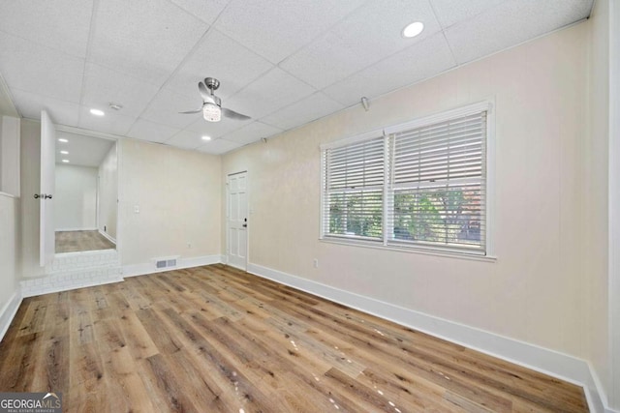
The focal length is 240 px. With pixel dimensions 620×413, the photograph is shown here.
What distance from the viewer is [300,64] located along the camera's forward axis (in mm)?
2281

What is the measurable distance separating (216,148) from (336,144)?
10.3ft

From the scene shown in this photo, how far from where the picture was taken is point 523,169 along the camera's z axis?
1981 millimetres

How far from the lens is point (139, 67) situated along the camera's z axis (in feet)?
7.60

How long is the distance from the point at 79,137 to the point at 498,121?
24.8 feet

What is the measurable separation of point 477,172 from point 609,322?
4.30ft

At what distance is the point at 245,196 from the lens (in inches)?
201

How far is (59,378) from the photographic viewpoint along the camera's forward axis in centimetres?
176

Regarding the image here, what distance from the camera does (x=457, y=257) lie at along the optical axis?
2287 millimetres

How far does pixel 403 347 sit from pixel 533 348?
39.0 inches

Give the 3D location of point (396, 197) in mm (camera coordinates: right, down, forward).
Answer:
(1010, -102, 2775)

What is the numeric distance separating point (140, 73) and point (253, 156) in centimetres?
256

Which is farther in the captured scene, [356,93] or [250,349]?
[356,93]

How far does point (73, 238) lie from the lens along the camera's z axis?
6945mm

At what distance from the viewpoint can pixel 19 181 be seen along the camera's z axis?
3.48 metres

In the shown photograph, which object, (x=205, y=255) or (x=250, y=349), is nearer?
(x=250, y=349)

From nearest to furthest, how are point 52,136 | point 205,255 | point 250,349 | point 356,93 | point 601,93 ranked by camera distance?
point 601,93 → point 250,349 → point 356,93 → point 52,136 → point 205,255

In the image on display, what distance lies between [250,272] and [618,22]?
5.11 metres

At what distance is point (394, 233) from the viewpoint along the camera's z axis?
9.18 ft

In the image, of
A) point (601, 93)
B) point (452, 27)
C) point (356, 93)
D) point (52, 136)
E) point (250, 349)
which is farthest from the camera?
point (52, 136)

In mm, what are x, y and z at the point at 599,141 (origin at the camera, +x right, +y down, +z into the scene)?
(1848, -415, 1522)

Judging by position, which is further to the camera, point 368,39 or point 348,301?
point 348,301

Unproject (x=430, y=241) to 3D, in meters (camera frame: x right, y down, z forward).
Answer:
(1.26, 0.37, 2.49)
